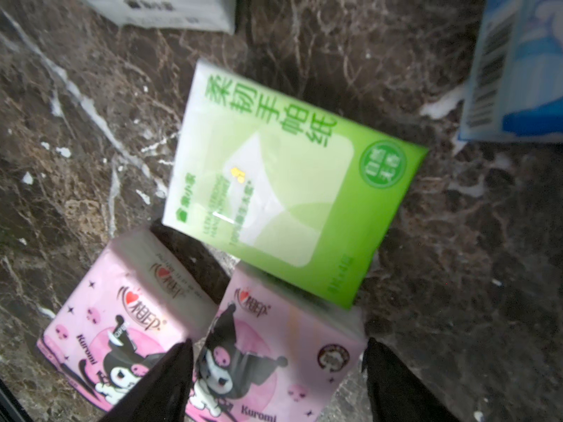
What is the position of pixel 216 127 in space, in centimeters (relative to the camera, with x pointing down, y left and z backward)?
(-2.4, 2.0, -7.4)

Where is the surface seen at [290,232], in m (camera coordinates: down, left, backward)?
(0.007, -0.003, -0.075)

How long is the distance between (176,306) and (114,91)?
9.5 centimetres

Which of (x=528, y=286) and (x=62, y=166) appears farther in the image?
(x=62, y=166)

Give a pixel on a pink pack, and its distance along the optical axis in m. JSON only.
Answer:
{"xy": [271, 320], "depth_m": 0.082}

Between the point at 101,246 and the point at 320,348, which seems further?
the point at 101,246

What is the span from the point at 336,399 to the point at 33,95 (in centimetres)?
20.7

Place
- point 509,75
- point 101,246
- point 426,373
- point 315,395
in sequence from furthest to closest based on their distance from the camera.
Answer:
1. point 101,246
2. point 426,373
3. point 315,395
4. point 509,75

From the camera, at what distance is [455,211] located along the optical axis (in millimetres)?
92

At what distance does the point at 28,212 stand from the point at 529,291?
0.799 feet

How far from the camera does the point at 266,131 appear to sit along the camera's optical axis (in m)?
0.071

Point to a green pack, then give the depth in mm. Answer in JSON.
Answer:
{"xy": [288, 183], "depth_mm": 72}

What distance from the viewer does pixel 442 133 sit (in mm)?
88

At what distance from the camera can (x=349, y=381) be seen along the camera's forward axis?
112mm

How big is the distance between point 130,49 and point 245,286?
108mm

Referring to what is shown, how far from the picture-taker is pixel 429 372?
0.343ft

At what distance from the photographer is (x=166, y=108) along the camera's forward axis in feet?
0.346

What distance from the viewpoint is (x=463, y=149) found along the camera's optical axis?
0.088 m

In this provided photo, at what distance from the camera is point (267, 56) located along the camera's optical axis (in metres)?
0.094
